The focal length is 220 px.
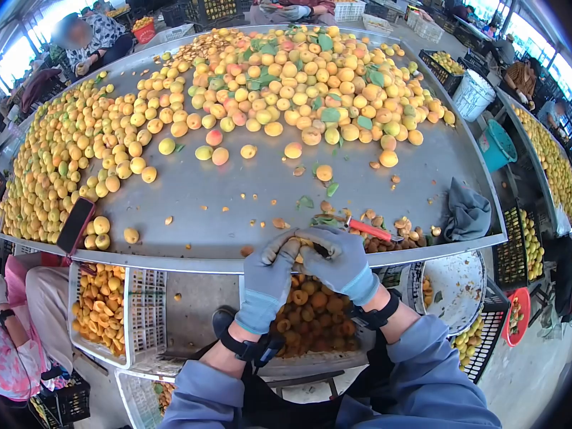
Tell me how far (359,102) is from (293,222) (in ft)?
1.16

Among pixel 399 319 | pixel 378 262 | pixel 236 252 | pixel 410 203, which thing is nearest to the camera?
pixel 399 319

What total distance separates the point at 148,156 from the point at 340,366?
785mm

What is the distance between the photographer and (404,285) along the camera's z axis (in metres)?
0.55

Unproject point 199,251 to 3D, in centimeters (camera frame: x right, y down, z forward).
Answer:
(-18.4, 7.9, 43.6)

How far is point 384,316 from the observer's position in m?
0.28

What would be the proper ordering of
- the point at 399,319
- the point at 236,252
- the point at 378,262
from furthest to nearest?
the point at 236,252
the point at 378,262
the point at 399,319

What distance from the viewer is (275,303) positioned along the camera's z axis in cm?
28.0

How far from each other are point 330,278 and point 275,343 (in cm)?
14.6

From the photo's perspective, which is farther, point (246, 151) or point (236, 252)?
point (246, 151)

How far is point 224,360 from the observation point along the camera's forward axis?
25.8 cm

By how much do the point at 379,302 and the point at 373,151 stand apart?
0.40 m

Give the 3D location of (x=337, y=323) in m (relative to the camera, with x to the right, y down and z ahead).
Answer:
(0.160, 0.333, 0.602)

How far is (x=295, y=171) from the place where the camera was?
495 millimetres

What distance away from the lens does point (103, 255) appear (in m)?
0.37

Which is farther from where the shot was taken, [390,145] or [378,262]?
[390,145]

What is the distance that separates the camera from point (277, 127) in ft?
1.69

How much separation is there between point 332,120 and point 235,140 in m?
0.26

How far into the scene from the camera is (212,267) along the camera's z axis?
388 mm

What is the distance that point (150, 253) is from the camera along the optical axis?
0.43m

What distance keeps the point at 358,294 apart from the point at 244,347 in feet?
0.59

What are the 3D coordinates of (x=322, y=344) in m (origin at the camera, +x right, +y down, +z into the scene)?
(0.114, 0.394, 0.575)

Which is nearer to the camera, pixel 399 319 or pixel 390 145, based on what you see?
pixel 399 319
